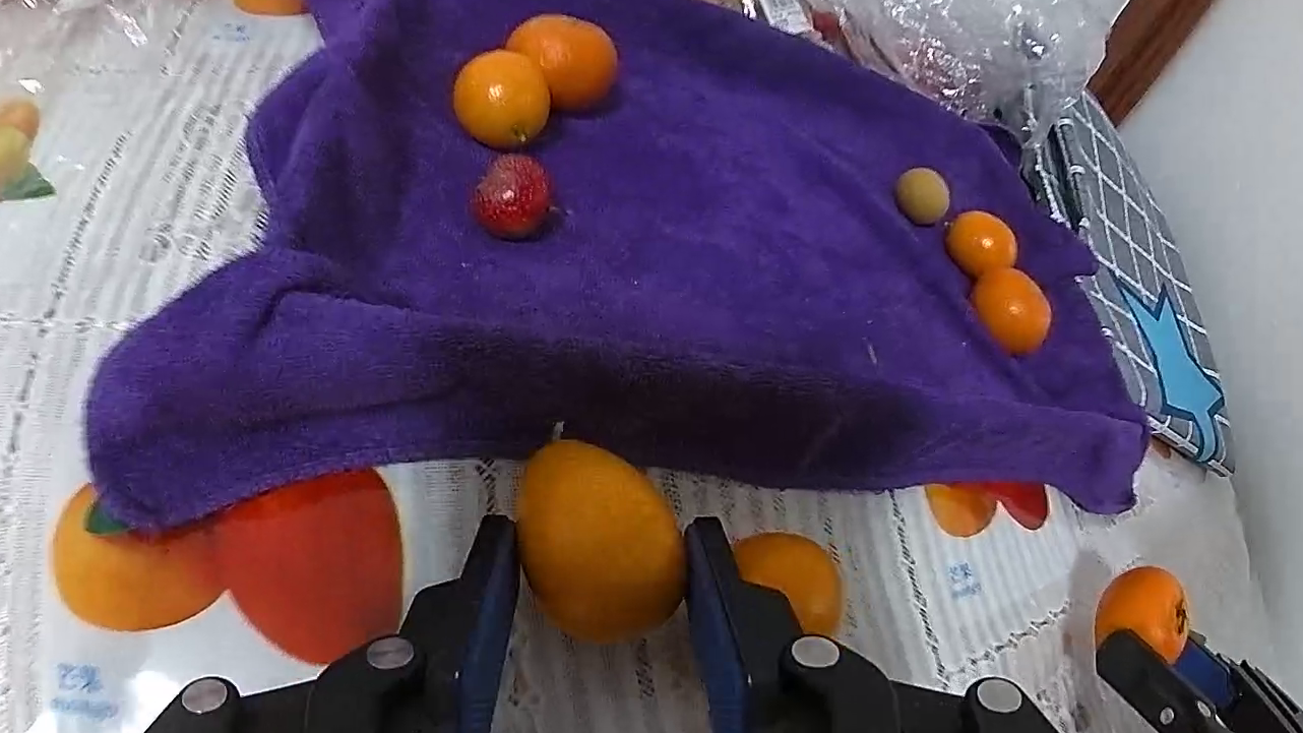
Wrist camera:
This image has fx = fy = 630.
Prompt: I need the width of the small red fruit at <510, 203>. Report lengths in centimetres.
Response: 2.1 cm

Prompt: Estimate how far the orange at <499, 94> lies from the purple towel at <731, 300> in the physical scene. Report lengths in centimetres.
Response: 9.8 cm

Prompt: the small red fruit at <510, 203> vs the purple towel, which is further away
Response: the purple towel

